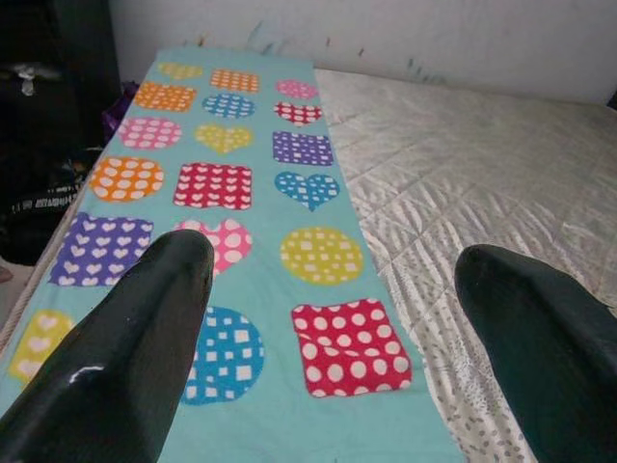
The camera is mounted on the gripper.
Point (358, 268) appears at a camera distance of 24 inches.
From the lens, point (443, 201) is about 32 inches away.
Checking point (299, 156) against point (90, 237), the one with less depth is point (90, 237).
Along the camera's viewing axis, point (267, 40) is 50 inches out.
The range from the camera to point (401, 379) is 19 inches.
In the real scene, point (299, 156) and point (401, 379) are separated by 21 inches, point to point.
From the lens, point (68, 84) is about 38 inches away.
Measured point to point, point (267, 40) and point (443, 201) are 33 inches apart.
